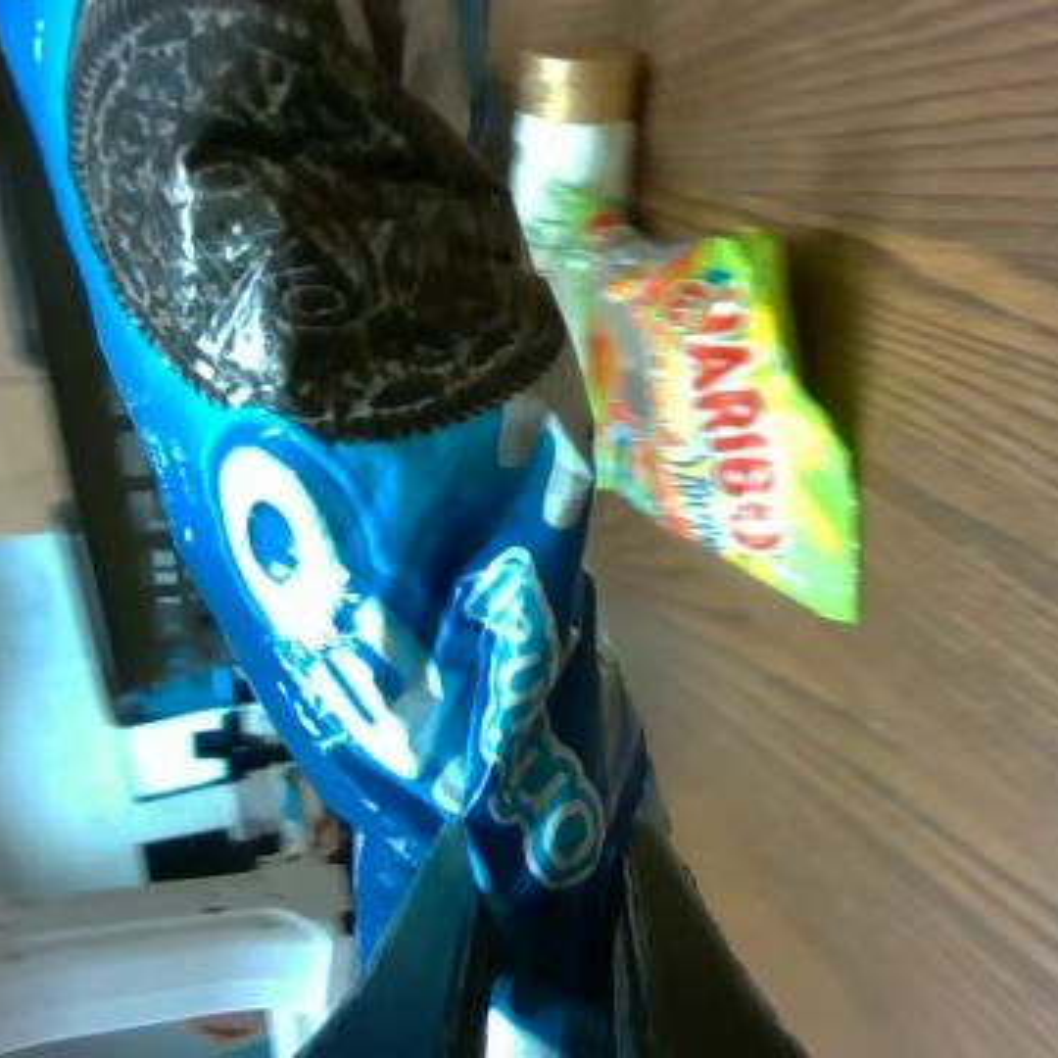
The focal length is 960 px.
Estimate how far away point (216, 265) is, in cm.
7.5
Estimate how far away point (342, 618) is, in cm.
8.2
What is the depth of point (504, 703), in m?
0.080
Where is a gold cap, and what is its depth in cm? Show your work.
Location: (577, 83)
Edge pixels: (521, 85), (636, 85)
Size in pixels = 636 - 521 = 115 px
True size ≈ 4.9 cm
Depth = focal length * true size / size in pixels = 960 * 4.9 / 115 = 40.9 cm
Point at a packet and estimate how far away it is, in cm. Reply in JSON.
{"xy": [721, 454], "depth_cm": 34.4}
